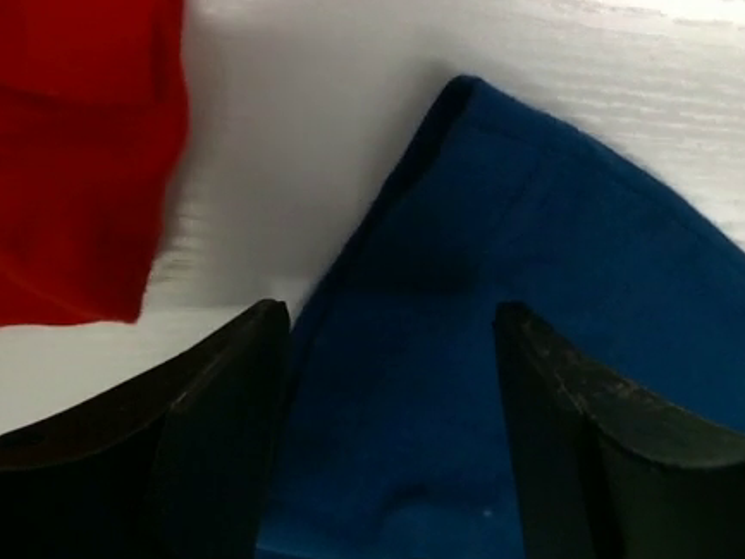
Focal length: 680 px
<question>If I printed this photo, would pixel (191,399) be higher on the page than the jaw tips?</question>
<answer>No.</answer>
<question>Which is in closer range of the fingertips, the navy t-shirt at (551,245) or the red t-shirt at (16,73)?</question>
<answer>The nearer one: the navy t-shirt.</answer>
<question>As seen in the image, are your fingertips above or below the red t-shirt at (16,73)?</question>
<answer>In the image, the fingertips are below the red t-shirt at (16,73).</answer>
